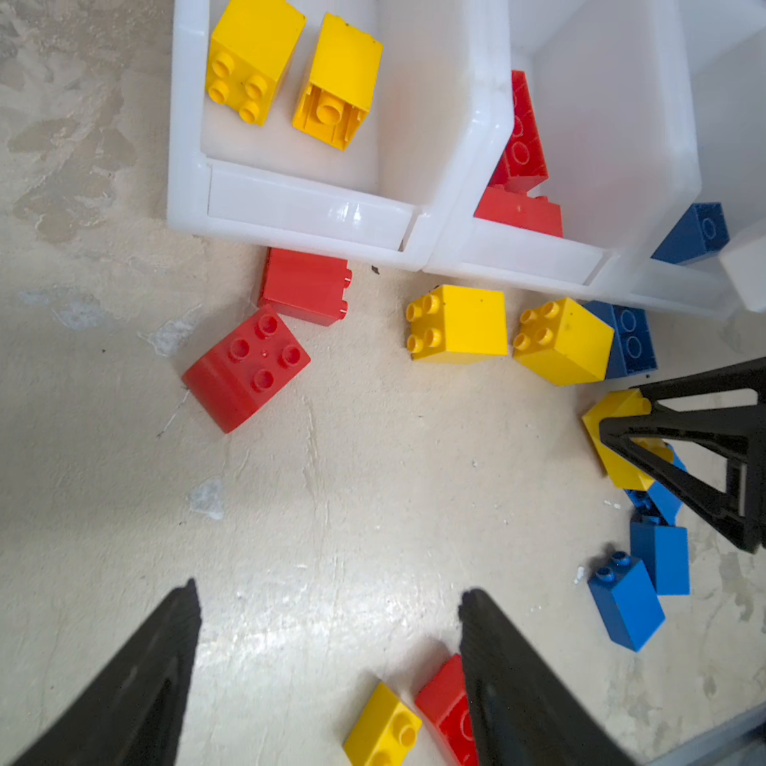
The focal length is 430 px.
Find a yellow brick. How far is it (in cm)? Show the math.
Location: (456, 317)
Endpoints: (411, 327), (505, 321)
Apparent size = sqrt((505 - 411)**2 + (327 - 321)**2) = 94 px
Physical size ~ 4.7 cm
Depth = focal length * physical size / apparent size = 430 * 4.7 / 94 = 21.5 cm
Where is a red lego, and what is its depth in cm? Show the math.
Location: (235, 378)
Endpoints: (203, 405), (291, 334)
Apparent size = sqrt((291 - 203)**2 + (405 - 334)**2) = 113 px
Physical size ~ 4.8 cm
Depth = focal length * physical size / apparent size = 430 * 4.8 / 113 = 18.3 cm
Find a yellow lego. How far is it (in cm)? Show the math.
Location: (337, 97)
Endpoints: (308, 73), (373, 93)
Apparent size = sqrt((373 - 308)**2 + (93 - 73)**2) = 68 px
Physical size ~ 3.2 cm
Depth = focal length * physical size / apparent size = 430 * 3.2 / 68 = 20.2 cm
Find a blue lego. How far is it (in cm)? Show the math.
Location: (622, 588)
Endpoints: (600, 613), (654, 590)
Apparent size = sqrt((654 - 600)**2 + (613 - 590)**2) = 59 px
Physical size ~ 3.5 cm
Depth = focal length * physical size / apparent size = 430 * 3.5 / 59 = 25.5 cm
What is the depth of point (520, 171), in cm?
25.3
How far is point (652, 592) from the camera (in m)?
0.255
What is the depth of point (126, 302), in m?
0.188
